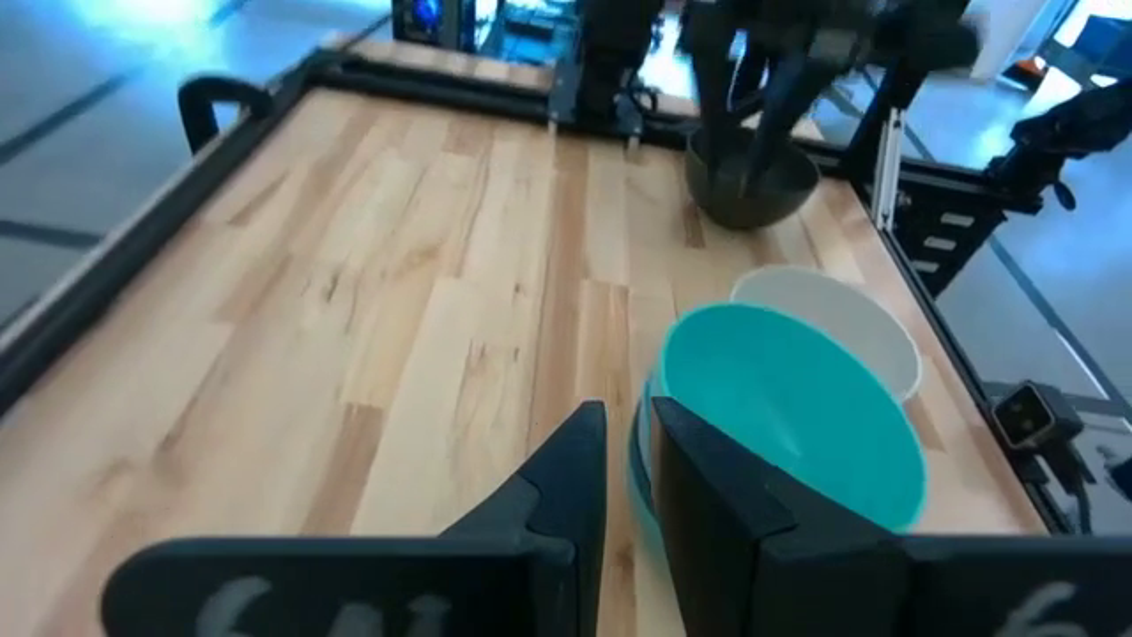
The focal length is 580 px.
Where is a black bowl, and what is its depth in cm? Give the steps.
Pixel: (752, 209)
Opposite edges: (687, 179), (818, 179)
Size in pixels = 818 - 687 = 131 px
Actual size ≈ 14.6 cm
Depth = focal length · actual size / size in pixels = 580 · 14.6 / 131 = 64.6 cm
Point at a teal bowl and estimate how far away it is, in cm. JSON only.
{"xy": [768, 379], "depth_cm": 36.2}
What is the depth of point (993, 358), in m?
1.99
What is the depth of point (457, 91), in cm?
75.7
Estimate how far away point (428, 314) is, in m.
0.48
